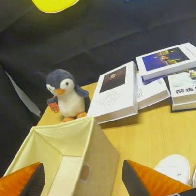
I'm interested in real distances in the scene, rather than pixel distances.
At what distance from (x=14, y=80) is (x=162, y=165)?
3.587 ft

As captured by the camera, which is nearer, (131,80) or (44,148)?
(44,148)

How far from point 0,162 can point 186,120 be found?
1.038 m

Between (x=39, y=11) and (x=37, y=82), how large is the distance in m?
0.532

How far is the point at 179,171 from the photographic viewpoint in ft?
0.829

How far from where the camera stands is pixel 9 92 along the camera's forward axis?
0.969 meters

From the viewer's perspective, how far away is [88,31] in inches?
28.84

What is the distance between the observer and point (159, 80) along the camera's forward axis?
0.489m

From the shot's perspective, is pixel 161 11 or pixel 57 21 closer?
pixel 161 11

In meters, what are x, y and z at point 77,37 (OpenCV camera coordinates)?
(-0.099, -0.360, 0.764)

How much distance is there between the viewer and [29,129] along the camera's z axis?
3.444 ft

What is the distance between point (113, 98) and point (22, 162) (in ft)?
1.122

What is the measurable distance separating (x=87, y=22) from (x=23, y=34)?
0.394 metres

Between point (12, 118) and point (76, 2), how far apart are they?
0.903m

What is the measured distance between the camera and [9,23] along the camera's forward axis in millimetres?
737

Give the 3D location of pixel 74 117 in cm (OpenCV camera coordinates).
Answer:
(-9.2, 9.1, 62.4)

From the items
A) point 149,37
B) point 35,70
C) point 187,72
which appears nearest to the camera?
point 187,72

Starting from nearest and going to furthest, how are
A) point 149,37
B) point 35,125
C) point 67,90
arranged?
1. point 67,90
2. point 149,37
3. point 35,125

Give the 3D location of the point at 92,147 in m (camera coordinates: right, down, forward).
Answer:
(-0.009, 0.104, 0.277)

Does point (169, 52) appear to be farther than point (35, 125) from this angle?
No

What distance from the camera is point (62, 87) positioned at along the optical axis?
0.529 meters

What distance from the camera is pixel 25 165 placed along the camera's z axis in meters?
0.333

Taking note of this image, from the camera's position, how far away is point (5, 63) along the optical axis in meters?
0.940
